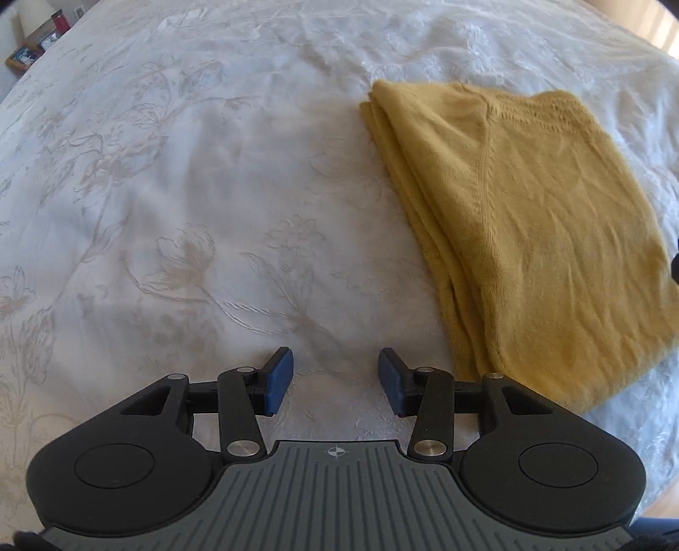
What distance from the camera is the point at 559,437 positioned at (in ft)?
0.175

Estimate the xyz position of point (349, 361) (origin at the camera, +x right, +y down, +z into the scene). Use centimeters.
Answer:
(0.6, 3.7, 14.7)

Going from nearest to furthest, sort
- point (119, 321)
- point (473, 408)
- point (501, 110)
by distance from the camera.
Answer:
1. point (473, 408)
2. point (119, 321)
3. point (501, 110)

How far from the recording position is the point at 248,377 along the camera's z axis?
0.326ft

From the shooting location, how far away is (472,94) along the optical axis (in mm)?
194

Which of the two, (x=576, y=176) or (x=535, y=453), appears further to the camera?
(x=576, y=176)

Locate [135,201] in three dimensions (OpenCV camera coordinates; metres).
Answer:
(-0.145, -0.059, 0.189)

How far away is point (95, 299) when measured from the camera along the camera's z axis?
0.162m

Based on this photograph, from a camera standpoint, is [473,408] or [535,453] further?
[473,408]

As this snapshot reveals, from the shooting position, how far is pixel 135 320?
156mm

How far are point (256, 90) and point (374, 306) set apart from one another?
210mm

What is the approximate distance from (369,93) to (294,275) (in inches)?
5.81

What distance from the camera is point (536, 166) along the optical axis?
0.166 m

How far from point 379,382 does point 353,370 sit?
1.4 centimetres

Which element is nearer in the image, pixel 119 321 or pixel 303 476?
pixel 303 476

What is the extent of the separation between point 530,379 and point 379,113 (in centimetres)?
19.1

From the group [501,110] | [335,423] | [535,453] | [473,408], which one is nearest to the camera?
[535,453]

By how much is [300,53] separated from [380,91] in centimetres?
13.3

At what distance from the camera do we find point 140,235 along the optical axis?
0.179 meters

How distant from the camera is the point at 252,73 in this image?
240 mm

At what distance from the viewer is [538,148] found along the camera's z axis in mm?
171

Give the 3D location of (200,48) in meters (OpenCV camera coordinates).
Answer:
(-0.159, -0.275, 0.265)

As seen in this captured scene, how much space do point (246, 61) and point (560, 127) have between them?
292mm
